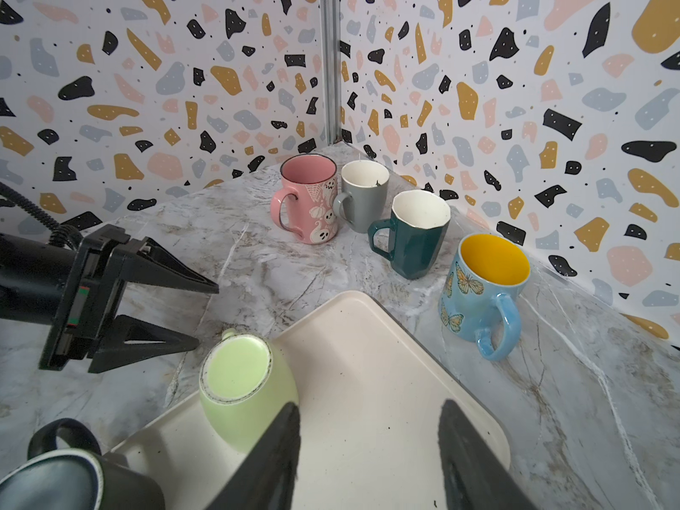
**Would the teal cup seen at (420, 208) need a longer hook than the pale green mug seen at (247, 386) to pull it in to the camera? Answer in JSON.**
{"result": "yes"}

**Looking from the camera, on which side of the teal cup would you fail to find the pale green mug seen at (247, 386), right or left? Answer in JSON.**
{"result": "right"}

**Would a stick that only spans the distance from the camera to the pink mug seen at (307, 192) be long enough to touch the pale green mug seen at (247, 386) from the camera? Answer in JSON.**
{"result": "yes"}

**When a scanner sweeps this picture from top to bottom, does it reach the teal cup later than the pale green mug seen at (247, 386)? Answer in JSON.**
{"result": "no"}

**A robot computes the horizontal offset from the pale green mug seen at (247, 386) to the teal cup in image pixels, with x increasing rightward. Is that offset positive or negative? Answer in JSON.**
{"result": "positive"}

**To tow the handle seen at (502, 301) closer to the centre of the photo, which side of it should the rope be tied to, left or right? Answer in JSON.**
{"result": "left"}

